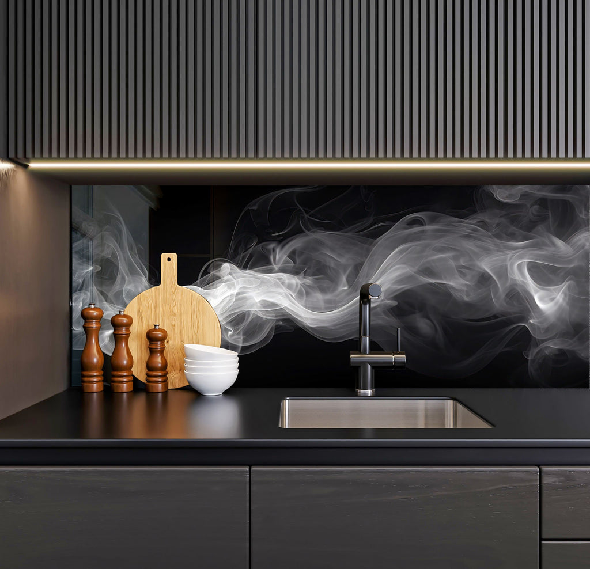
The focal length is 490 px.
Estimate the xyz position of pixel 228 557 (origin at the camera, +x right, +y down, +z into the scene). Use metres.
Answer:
(-0.14, 0.57, 1.02)

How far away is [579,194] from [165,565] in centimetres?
167

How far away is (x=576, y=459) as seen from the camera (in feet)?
3.34

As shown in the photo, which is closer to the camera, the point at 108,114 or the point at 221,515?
the point at 221,515

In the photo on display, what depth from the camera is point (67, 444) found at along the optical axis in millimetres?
1020

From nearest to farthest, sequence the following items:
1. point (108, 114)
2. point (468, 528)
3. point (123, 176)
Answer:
1. point (468, 528)
2. point (108, 114)
3. point (123, 176)

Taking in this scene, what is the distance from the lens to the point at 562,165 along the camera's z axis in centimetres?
137

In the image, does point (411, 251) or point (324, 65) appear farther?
point (411, 251)

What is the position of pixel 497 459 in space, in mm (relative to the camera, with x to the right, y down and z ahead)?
(425, 368, 1018)

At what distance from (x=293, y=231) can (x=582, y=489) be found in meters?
1.09

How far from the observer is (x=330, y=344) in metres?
1.68

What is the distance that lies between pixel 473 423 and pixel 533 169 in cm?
75

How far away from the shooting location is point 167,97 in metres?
1.28

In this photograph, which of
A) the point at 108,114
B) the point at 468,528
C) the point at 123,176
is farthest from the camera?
the point at 123,176

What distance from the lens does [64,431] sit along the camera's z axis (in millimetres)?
1085

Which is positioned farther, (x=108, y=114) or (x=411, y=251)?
(x=411, y=251)

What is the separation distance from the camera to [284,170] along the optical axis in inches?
55.8

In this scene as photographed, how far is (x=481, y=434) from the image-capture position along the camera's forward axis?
1.04 metres

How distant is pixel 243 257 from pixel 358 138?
0.59 metres

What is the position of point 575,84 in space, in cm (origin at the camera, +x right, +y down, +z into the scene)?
(75, -53, 129)

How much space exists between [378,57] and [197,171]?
0.60 meters

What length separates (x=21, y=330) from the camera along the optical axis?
1319mm

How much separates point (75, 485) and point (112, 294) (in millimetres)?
775
